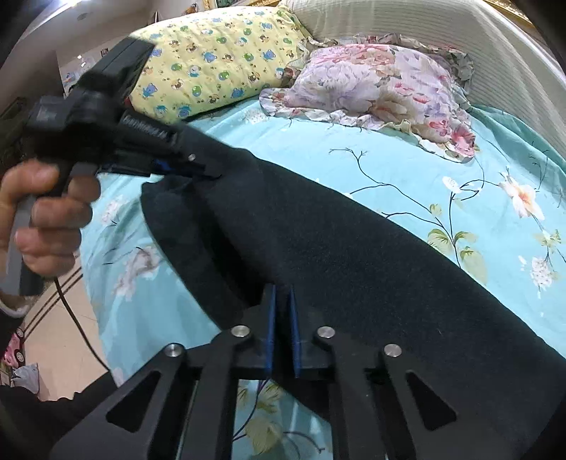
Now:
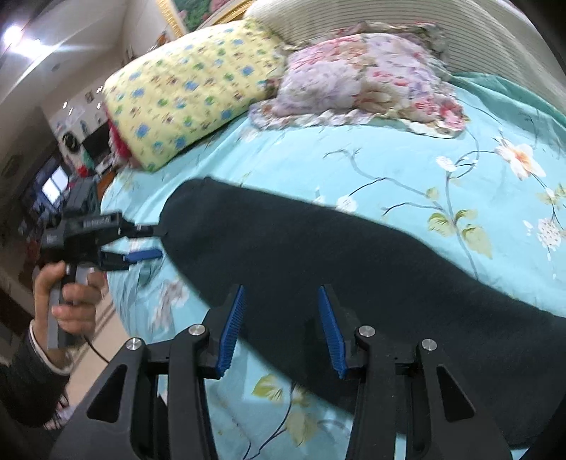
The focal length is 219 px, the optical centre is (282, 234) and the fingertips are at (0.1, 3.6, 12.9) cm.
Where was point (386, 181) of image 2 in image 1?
[389, 188]
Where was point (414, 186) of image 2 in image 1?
[417, 199]
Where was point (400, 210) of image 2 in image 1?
[401, 218]
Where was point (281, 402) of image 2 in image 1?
[244, 404]
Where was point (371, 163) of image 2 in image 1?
[377, 168]
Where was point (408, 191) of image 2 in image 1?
[410, 202]
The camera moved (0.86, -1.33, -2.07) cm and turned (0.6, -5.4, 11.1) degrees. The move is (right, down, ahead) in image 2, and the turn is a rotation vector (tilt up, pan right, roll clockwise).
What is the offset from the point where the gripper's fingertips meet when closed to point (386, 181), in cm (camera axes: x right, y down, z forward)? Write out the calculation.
Same point in image 1: (389, 188)
Lens distortion: significant, but it mostly cancels in the depth
With the camera's turn undone = (389, 188) rotated by (-0.6, 5.4, -11.1) degrees = (404, 165)
Disparity in x = 404 - 386 = 18 px
Pixels from centre = 404 - 282 = 122 px
Depth = (focal length · move right - pixels from centre · move ahead) / disparity = (219 · 0.86 - 122 · (-2.07)) / 18 = (188.34 - (-252.54)) / 18 = 440.88 / 18 = 24.5 cm
Right of the camera ≈ 12.9 cm
Down from the camera ≈ -6.6 cm
From the fingertips = (right, down, depth) - fingertips = (12.9, -6.6, 24.5) - (0.1, 3.6, 12.9) = (12.8, -10.2, 11.6) cm
Is that point where the fingertips would close? no
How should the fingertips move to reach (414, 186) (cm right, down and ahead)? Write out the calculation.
Same point in image 1: (417, 199)
Lens distortion: significant, but it mostly cancels in the depth
With the camera's turn undone = (417, 199) rotated by (-0.6, 5.4, -11.1) degrees = (437, 170)
Disparity in x = 437 - 414 = 23 px
Pixels from centre = 437 - 282 = 155 px
Depth = (focal length · move right - pixels from centre · move ahead) / disparity = (219 · 0.86 - 155 · (-2.07)) / 23 = (188.34 - (-320.85)) / 23 = 509.19 / 23 = 22.1 cm
Right of the camera ≈ 15.6 cm
Down from the camera ≈ -5.7 cm
From the fingertips = (right, down, depth) - fingertips = (15.6, -5.7, 22.1) - (0.1, 3.6, 12.9) = (15.5, -9.3, 9.2) cm
Is that point where the fingertips would close? no
